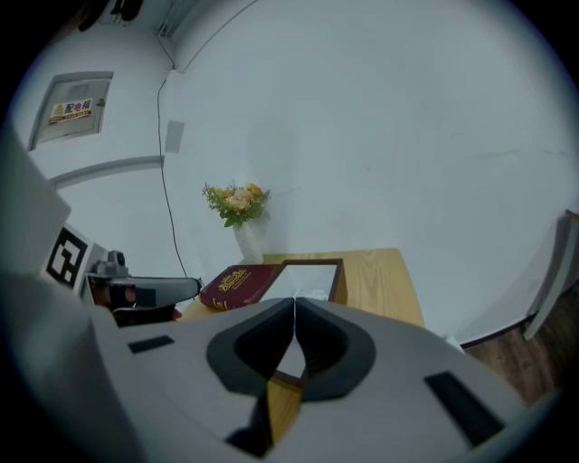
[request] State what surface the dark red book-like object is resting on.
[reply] A light wooden table
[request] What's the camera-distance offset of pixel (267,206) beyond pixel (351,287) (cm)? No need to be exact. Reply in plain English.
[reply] The front-to-back separation from pixel (351,287) back to pixel (267,206) is 23 cm.
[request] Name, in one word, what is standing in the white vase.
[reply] Flowers
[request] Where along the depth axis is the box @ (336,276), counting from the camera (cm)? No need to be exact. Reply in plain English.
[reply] The box @ (336,276) is at a depth of 21 cm.
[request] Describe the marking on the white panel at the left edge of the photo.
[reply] A black-and-white square marker
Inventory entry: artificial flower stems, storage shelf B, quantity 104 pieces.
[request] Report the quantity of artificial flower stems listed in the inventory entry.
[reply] 104 pieces
